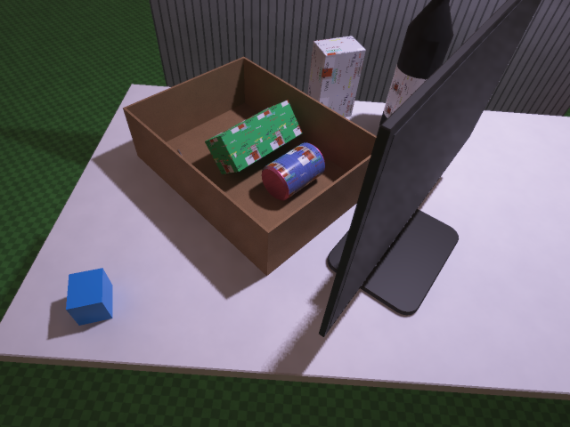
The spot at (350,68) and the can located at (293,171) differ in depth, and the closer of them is the can located at (293,171).
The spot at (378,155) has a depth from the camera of 258 mm.
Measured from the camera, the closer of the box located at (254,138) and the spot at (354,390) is the box located at (254,138).
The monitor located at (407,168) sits 357 mm from the camera.
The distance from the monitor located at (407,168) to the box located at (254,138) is 448 mm.
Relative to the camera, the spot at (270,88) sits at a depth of 863 mm.
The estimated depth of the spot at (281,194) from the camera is 734 mm.
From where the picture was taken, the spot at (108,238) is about 687 mm away.
